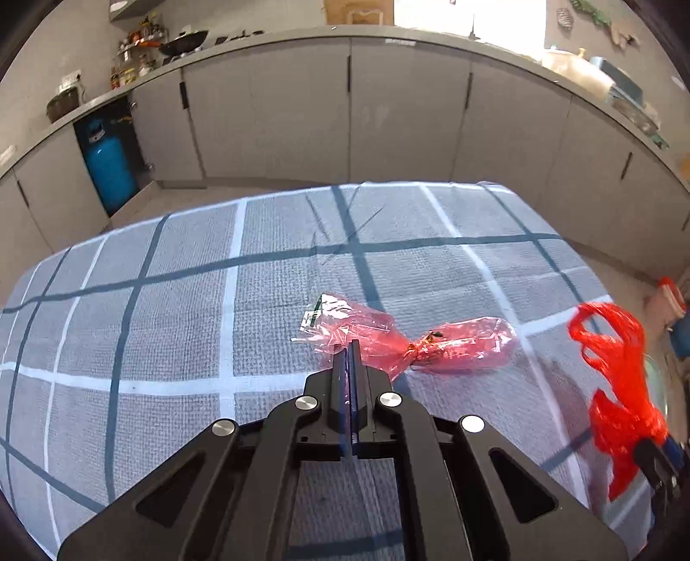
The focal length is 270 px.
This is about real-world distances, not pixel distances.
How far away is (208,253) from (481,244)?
0.858ft

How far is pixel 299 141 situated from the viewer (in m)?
1.009

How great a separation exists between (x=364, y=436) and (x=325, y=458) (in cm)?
1.4

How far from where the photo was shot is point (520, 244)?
24.1 cm

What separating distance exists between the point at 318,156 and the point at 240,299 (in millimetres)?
1025

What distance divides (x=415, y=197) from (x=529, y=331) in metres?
0.186

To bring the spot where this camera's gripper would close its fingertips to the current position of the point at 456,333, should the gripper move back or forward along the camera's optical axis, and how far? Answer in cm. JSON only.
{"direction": "forward", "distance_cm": 2.4}

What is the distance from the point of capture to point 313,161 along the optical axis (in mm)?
1071

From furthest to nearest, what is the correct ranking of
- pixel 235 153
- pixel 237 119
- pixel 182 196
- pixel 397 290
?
pixel 182 196, pixel 235 153, pixel 237 119, pixel 397 290

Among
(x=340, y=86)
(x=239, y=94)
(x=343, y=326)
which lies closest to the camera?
(x=343, y=326)

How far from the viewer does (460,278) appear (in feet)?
0.675

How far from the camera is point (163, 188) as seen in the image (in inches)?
54.08

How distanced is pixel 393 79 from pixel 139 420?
1066 millimetres

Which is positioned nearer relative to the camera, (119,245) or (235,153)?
(119,245)

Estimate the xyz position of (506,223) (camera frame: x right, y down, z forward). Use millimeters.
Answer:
(192, -70, 263)

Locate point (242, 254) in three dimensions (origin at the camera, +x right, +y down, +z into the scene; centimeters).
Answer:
(-8.6, -2.5, 21.8)

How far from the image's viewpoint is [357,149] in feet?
3.218

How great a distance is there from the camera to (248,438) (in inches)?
2.63

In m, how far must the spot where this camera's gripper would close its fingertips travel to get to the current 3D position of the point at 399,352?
0.034

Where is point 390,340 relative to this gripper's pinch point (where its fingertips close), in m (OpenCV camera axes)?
(0.027, -0.003, 0.012)

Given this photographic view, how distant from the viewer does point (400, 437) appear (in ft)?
0.206

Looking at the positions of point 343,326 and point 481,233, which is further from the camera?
point 481,233

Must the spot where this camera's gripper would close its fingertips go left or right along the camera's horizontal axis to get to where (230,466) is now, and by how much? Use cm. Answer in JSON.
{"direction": "left", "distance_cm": 2.9}

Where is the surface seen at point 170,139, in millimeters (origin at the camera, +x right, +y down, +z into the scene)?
(-945, -794, 1080)

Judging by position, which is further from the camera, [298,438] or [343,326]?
[343,326]

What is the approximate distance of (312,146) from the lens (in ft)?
3.339

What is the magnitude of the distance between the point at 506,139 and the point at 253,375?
1091mm
